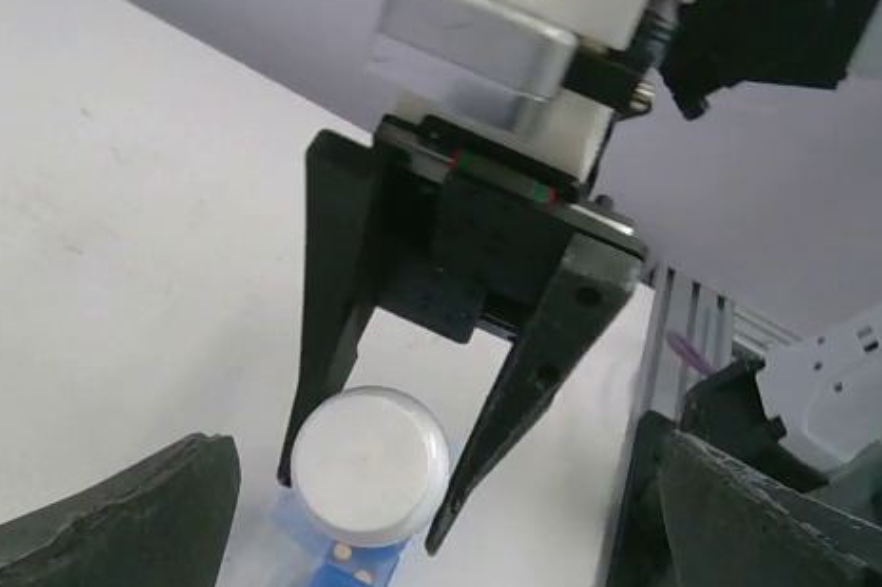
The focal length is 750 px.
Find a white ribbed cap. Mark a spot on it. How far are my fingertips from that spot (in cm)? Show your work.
Where the fingertips would meet: pixel (444, 449), depth ≈ 14.9 cm
White ribbed cap: pixel (373, 454), depth ≈ 21.4 cm
Forward = object depth - fingertip depth = 21.4 - 14.9 = 6.5 cm
Right of the fingertips ≈ -2.0 cm
Down from the fingertips ≈ 1.0 cm
Total distance = √(forward² + right² + down²) = √(6.5² + (-2.0)² + 1.0²) = 6.9 cm
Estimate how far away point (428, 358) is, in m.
0.56
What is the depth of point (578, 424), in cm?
57.5
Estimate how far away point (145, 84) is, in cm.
63.3
